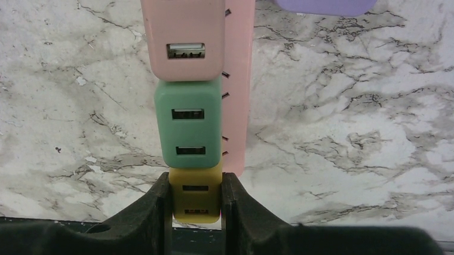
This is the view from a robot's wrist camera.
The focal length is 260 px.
If you pan a magnifier downward starting at the photo's top edge, which of the yellow plug at <196, 196> or the green plug at <189, 132> does it pass over first?

the green plug

With focus locked on the pink plug at <183, 42>, does the yellow plug at <196, 196> sit behind the focus or in front of the focus?

behind the focus

With y measured upward from the image's bottom edge, which of the yellow plug at <196, 196> or the pink plug at <183, 42> comes first when sorting by y ascending?

the yellow plug

Suppose scene points in front of the lens get negative z values. Which object's z is the maximum of the two, the pink plug at <183, 42> or the yellow plug at <196, 196>?

the pink plug

Suppose the picture is drawn on a screen starting at its bottom row. Which shows up first, the green plug at <189, 132> or the pink plug at <183, 42>?

the green plug

